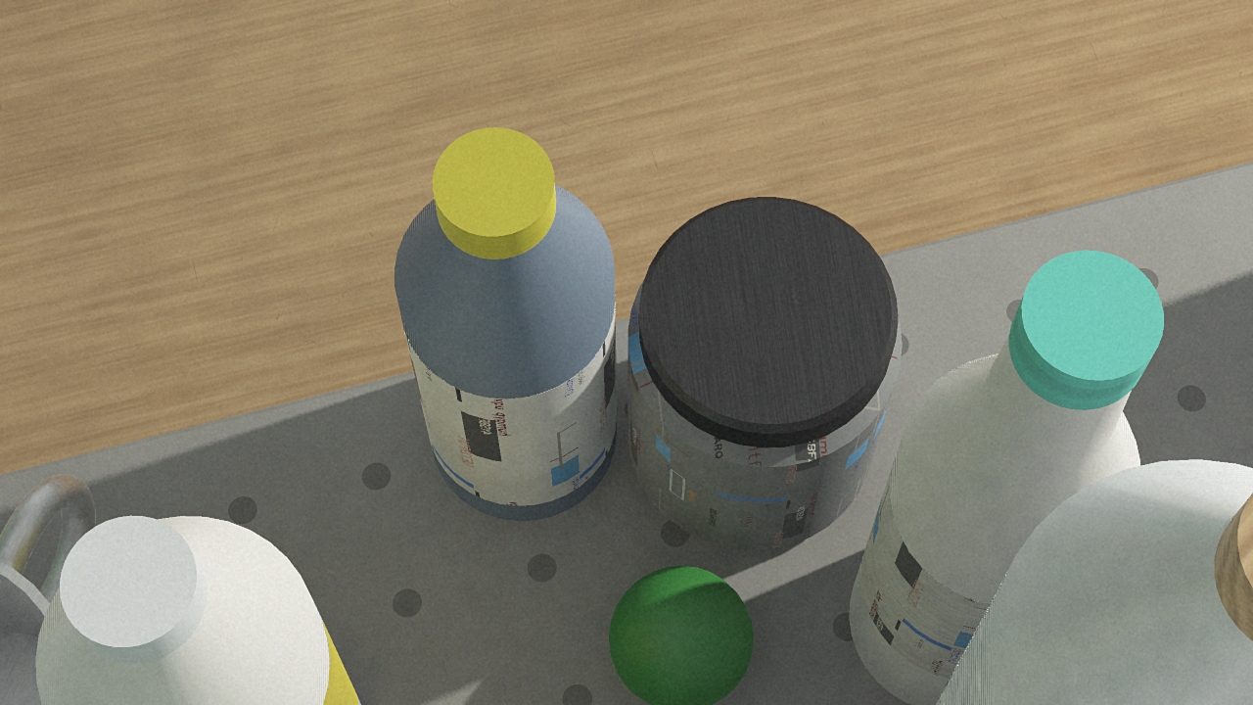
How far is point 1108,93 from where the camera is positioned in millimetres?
1637

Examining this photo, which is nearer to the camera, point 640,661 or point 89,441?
point 640,661

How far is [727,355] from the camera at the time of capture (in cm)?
60.5

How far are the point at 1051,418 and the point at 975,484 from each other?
0.044 meters

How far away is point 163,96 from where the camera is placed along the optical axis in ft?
5.369

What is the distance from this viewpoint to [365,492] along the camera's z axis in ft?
2.285

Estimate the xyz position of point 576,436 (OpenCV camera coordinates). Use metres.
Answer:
(-0.015, 0.024, 0.640)

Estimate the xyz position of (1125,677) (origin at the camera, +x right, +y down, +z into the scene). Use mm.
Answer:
(91, 59, 403)

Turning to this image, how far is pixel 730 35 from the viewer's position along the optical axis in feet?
5.434

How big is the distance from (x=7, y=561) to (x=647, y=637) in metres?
0.181

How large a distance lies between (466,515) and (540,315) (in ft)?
0.459

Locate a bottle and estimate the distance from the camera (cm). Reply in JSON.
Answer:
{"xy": [511, 329], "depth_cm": 57.1}

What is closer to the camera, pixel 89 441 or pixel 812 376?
pixel 812 376

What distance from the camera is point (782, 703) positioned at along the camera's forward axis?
670 mm

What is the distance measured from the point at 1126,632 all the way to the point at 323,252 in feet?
4.036

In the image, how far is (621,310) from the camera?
1.570 m

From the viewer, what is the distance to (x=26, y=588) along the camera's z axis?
1.967 ft
